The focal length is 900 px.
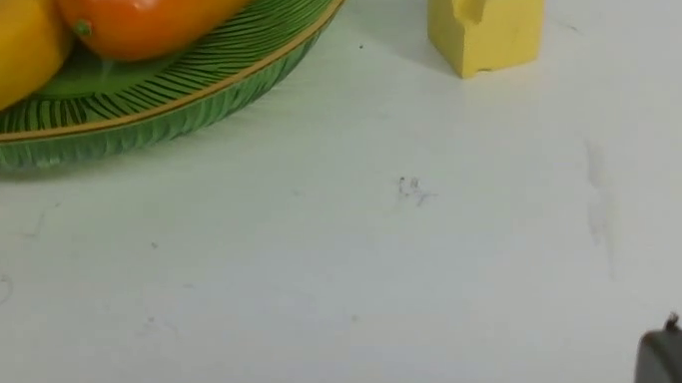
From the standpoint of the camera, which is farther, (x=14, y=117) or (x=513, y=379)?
(x=14, y=117)

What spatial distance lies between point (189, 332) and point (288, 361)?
3.3 centimetres

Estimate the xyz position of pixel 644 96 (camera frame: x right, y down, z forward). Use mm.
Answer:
(117, -37, 349)

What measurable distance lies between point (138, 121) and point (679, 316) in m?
0.178

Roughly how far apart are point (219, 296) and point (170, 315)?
1.6cm

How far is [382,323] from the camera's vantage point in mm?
275

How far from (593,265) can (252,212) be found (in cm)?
11.4

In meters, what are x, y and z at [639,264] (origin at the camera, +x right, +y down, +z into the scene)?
(0.094, 0.023, 0.287)

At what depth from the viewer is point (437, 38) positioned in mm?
376

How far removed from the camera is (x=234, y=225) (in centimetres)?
30.8

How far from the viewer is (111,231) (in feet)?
1.012

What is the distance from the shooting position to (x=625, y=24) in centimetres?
38.4

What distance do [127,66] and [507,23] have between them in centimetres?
15.4

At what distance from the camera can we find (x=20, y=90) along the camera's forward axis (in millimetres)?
339

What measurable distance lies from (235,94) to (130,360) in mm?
95

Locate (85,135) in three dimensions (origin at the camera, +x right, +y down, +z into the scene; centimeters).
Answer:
(-8.1, -1.8, 28.8)

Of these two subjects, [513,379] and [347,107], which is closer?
[513,379]

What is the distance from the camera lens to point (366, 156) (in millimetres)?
331

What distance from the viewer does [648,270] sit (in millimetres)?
285

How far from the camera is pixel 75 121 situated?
1.134 ft
